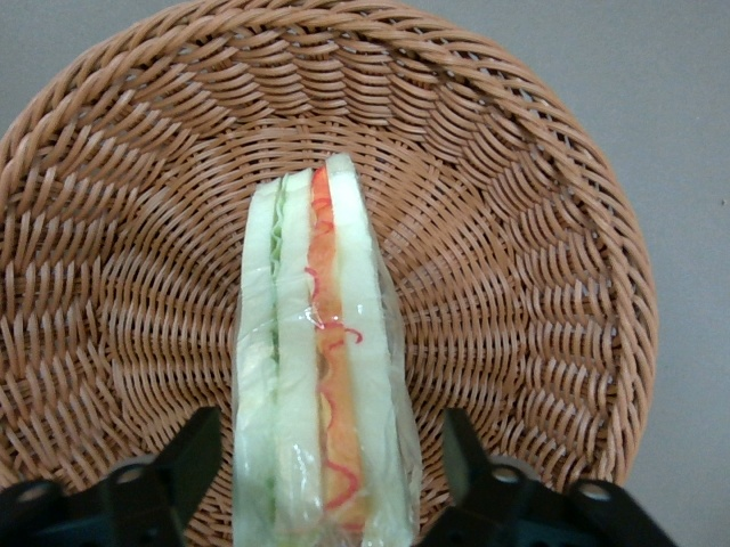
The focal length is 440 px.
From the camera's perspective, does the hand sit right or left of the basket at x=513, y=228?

Left

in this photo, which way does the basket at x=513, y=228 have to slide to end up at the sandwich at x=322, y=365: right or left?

Left

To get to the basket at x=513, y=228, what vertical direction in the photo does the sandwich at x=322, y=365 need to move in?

Up

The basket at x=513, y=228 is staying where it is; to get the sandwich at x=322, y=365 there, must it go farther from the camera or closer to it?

Farther

